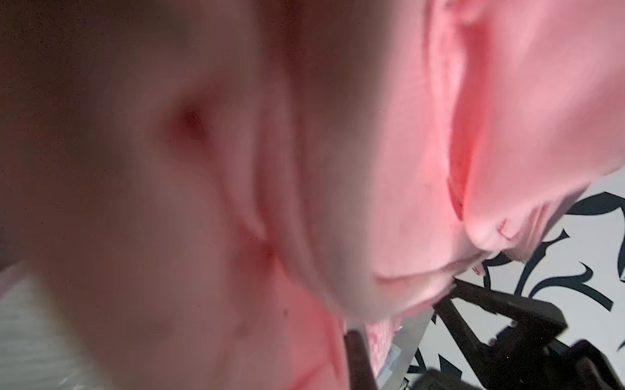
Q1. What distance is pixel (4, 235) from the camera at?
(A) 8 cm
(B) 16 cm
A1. A

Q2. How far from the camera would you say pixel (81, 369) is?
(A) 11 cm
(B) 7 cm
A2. A

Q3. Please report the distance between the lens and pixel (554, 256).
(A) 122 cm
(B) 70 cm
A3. B

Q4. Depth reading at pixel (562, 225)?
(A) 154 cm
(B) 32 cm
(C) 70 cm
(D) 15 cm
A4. C

